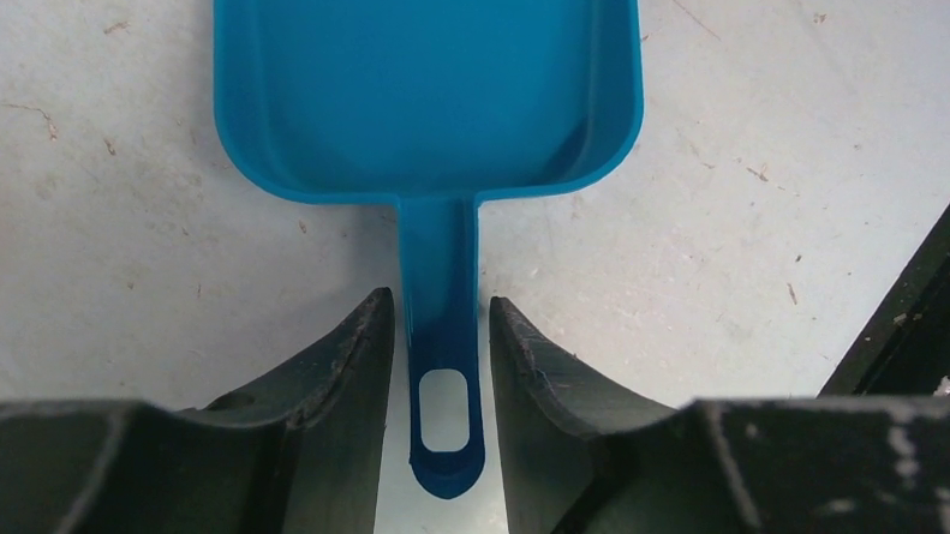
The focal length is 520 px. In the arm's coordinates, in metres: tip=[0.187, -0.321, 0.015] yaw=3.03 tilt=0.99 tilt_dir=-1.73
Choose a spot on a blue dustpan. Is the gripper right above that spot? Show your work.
Blue dustpan: pixel (428, 83)
Going straight down, the gripper lands at: (438, 309)
Gap right in the image ≈ -0.002 m
Gap up in the image ≈ 0.070 m
Image right, in the arm's axes = (cos(yaw), sin(yaw)) = (cos(3.03), sin(3.03)) = (-0.994, 0.111)
Image up, in the arm's axes = (-sin(yaw), cos(yaw)) = (-0.111, -0.994)
Move = gap right · image right + gap up · image up = -0.002 · (-0.994, 0.111) + 0.070 · (-0.111, -0.994) = (-0.006, -0.070) m
Goal = tip + move = (0.187, -0.321) + (-0.006, -0.070) = (0.181, -0.391) m
Distance to move = √((-0.006)² + (-0.070)²) = 0.070 m
Lined up (within 0.02 m)? 0.070 ≥ 0.02, so no
